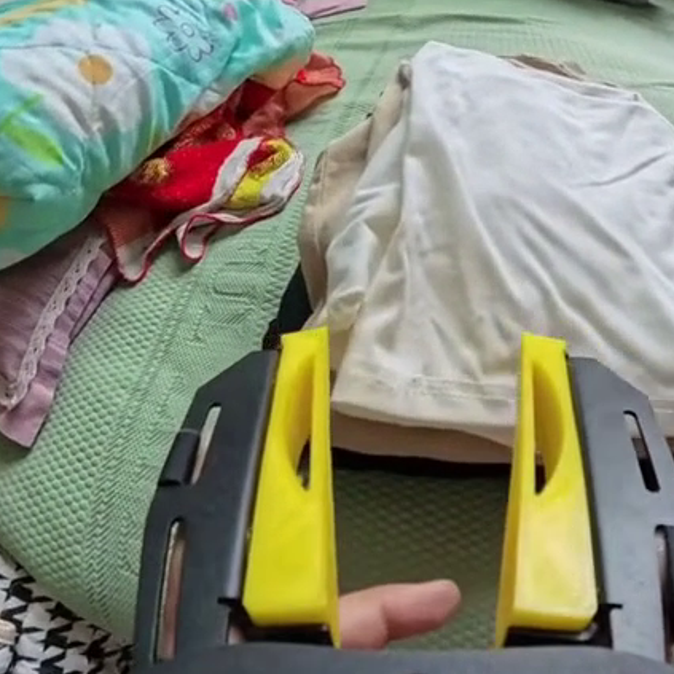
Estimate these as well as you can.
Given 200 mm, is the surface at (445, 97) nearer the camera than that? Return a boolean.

false

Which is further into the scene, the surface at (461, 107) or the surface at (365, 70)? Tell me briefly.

The surface at (365, 70) is deeper.

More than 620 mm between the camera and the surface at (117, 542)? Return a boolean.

false

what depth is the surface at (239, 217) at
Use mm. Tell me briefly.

The surface at (239, 217) sits about 468 mm away.

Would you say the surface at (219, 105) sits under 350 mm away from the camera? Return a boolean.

false

